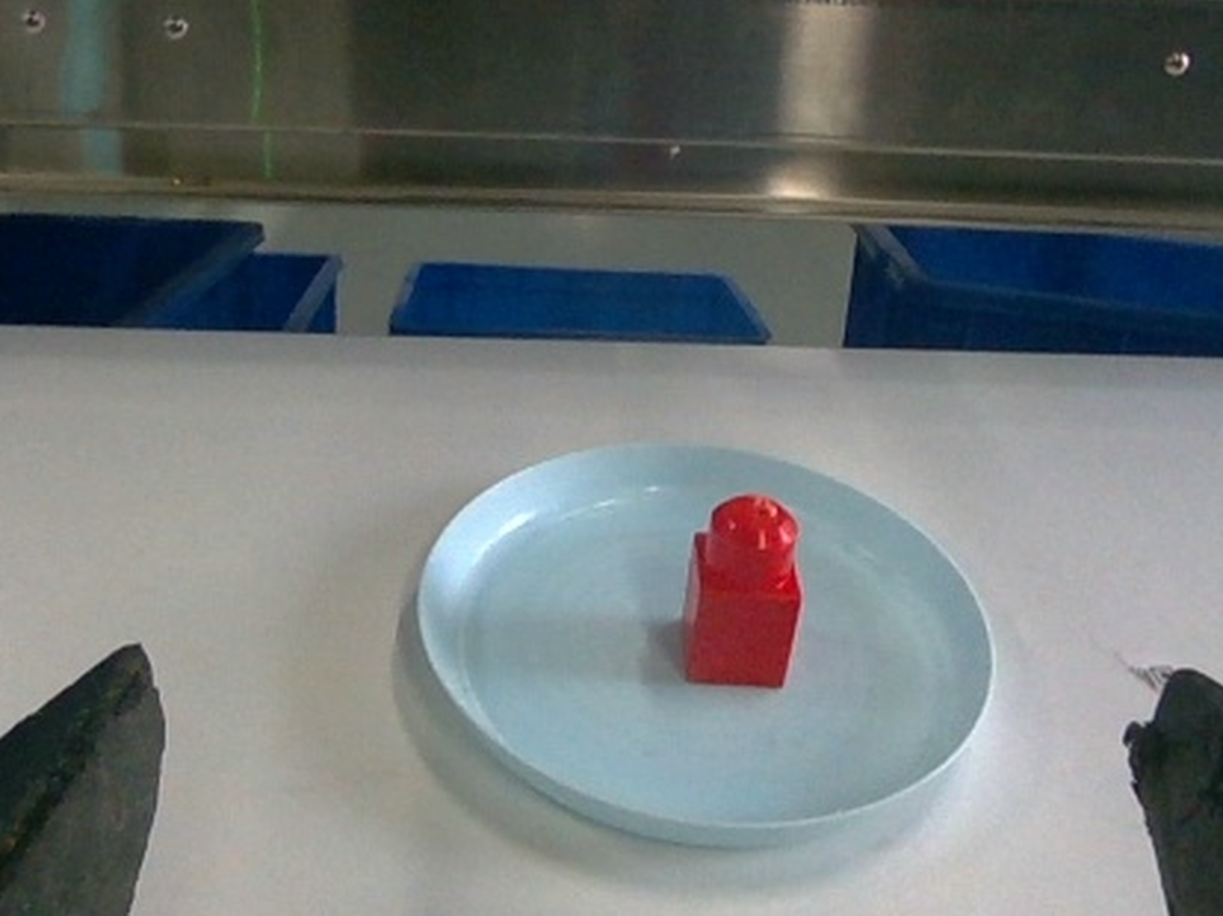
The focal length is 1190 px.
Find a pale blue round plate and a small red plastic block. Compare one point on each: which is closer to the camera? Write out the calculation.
Pale blue round plate: at (553, 592), depth ≈ 40.2 cm
Small red plastic block: at (742, 577), depth ≈ 34.9 cm
Comparison: 34.9 < 40.2
Answer: small red plastic block
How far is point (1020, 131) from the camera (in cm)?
49.4
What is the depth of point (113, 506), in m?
0.445
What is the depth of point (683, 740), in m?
0.347
